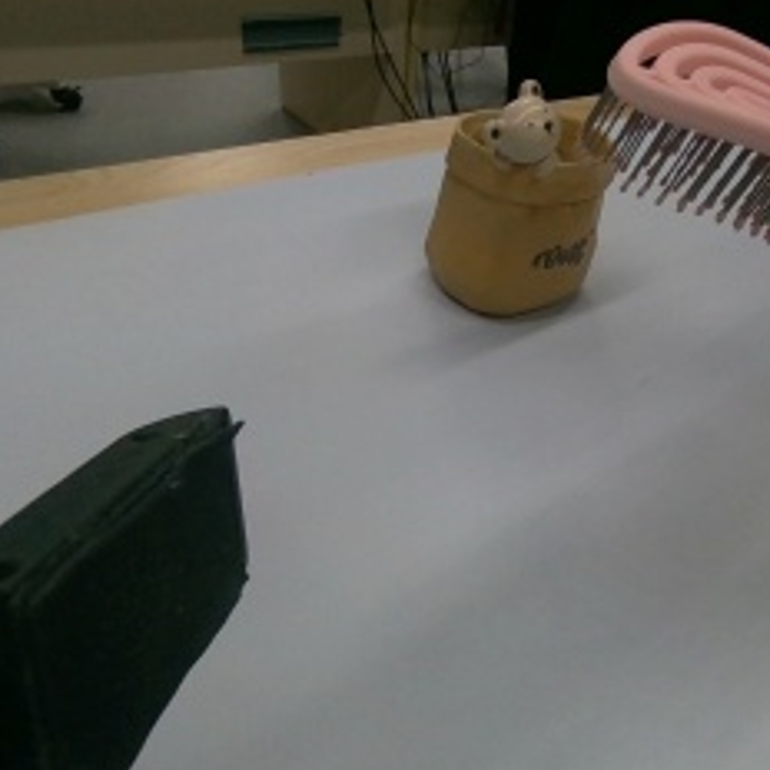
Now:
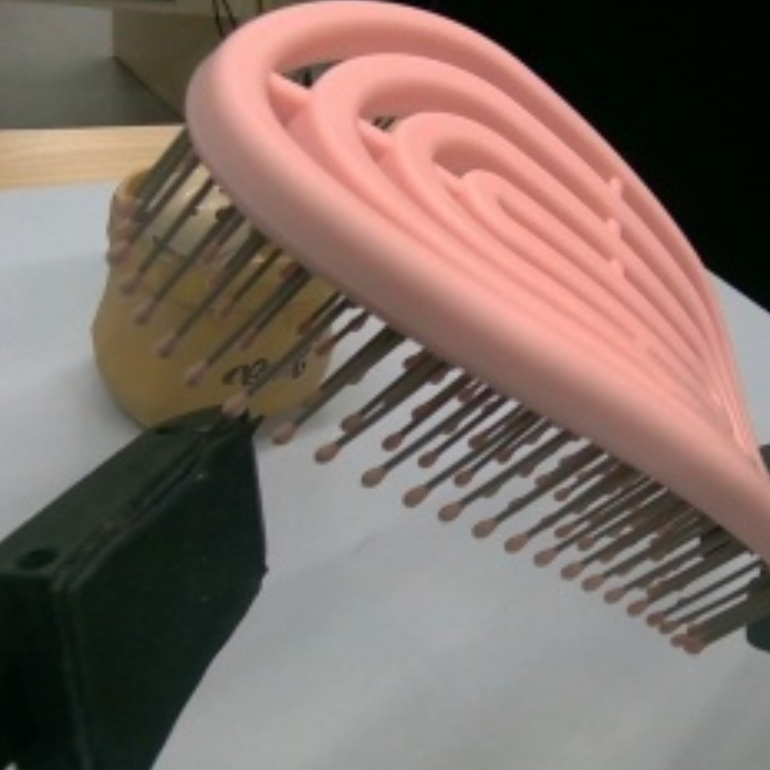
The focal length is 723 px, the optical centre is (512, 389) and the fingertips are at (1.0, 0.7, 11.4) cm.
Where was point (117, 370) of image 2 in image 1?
[455, 265]
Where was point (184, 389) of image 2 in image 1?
[509, 271]
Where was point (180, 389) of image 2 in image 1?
[507, 271]
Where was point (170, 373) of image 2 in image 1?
[501, 257]
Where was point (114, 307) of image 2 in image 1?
[453, 217]
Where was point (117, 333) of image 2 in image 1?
[454, 235]
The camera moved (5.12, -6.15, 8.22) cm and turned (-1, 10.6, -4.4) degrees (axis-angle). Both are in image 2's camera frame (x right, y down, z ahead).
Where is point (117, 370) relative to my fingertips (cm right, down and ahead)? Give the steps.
Match in image 1: (455, 265)
Lens distortion: small
Without the rotation = (455, 265) rotated by (1, -10.6, 4.4) degrees = (327, 238)
Shift in x = 327 − 117 = 210 px
Pixels from centre = 327 − 512 = -185 px
Depth = (focal length × move right − pixels from centre × move ahead) / shift = (723 × 5.12 − (-185) × 8.22) / 210 = (3701.76 − (-1520.7)) / 210 = 5222.46 / 210 = 24.9 cm
Right of the camera = (x − centre x) × depth / focal length = (117 − 512) × 24.9 / 723 = -13.6 cm
Down from the camera = (y − centre y) × depth / focal length = (370 − 389) × 24.9 / 723 = -0.7 cm
Offset = (right, down, depth) − fingertips = (-13.6, -0.7, 24.9) − (1.0, 0.7, 11.4) = (-14.6, -1.4, 13.5) cm
Between the fingers? no
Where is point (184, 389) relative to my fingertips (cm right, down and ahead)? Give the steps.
Match in image 1: (509, 271)
Lens distortion: small
Without the rotation = (509, 271) rotated by (1, -10.6, 4.4) degrees = (383, 251)
Shift in x = 383 − 184 = 199 px
Pixels from centre = 383 − 512 = -129 px
Depth = (focal length × move right − pixels from centre × move ahead) / shift = (723 × 5.12 − (-129) × 8.22) / 199 = (3701.76 − (-1060.38)) / 199 = 4762.14 / 199 = 23.9 cm
Right of the camera = (x − centre x) × depth / focal length = (184 − 512) × 23.9 / 723 = -10.8 cm
Down from the camera = (y − centre y) × depth / focal length = (389 − 389) × 23.9 / 723 = 0.0 cm
Offset = (right, down, depth) − fingertips = (-10.8, 0.0, 23.9) − (1.0, 0.7, 11.4) = (-11.8, -0.7, 12.5) cm
Between the fingers? no
